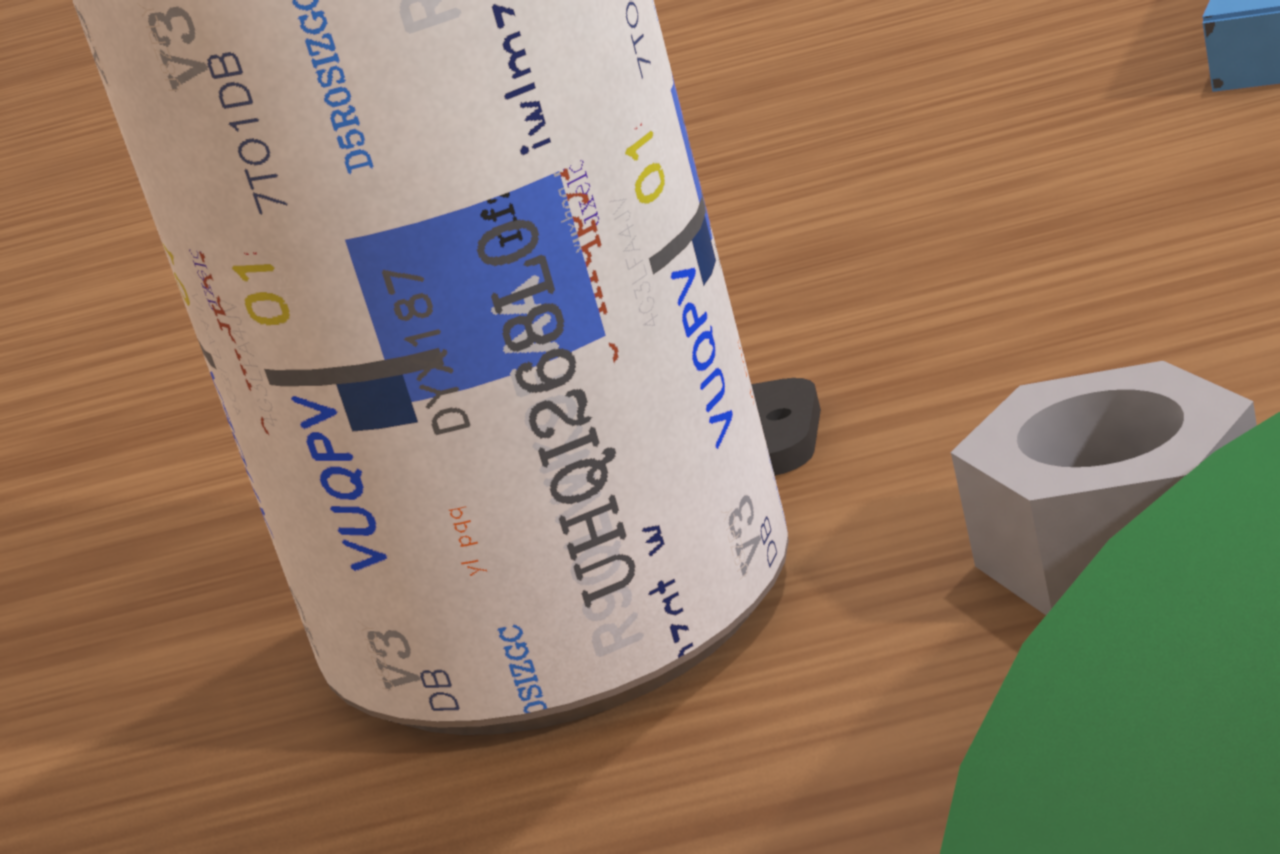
I want to know how far the spot at pixel <1258, 327> is from the camera. (Unit: centimeters) Reply in plain English.

In this image, the depth of the spot at pixel <1258, 327> is roughly 31.0 cm.

Camera-to-spot at pixel <1257, 18> range (centimeters)? Reply in plain English.

The camera depth at the spot at pixel <1257, 18> is 40.1 cm.

If you measured straight from the nut seen at <1083, 507> to the spot at pixel <617, 662> with a ruler, what would you get (centimeters)? Reply in plain English.

The vector from the nut seen at <1083, 507> to the spot at pixel <617, 662> has a length of 5.9 cm.

From this vantage point, how far off is the nut seen at <1083, 507> (centimeters)? Reply in plain English.

The depth of the nut seen at <1083, 507> is 24.4 cm.

At what distance from the camera does the spot at pixel <617, 662> appear (centimeters)? Reply in plain English.

The camera is separated from the spot at pixel <617, 662> by 25.3 cm.

I want to know how far the spot at pixel <612, 489> is from the spot at pixel <1258, 327>. (Unit: centimeters) Reply in plain English.

The spot at pixel <612, 489> and the spot at pixel <1258, 327> are 11.7 cm apart.

Give me the direct distance from the spot at pixel <995, 515> to the spot at pixel <256, 218>. (Unit: centimeters) Reply in plain English.

From the spot at pixel <995, 515> to the spot at pixel <256, 218> it is 9.6 cm.

What's the spatial distance between the spot at pixel <978, 714> and the spot at pixel <1257, 18> (centimeters)? Reply in plain English.

A straight line from the spot at pixel <978, 714> to the spot at pixel <1257, 18> would be 21.3 cm long.

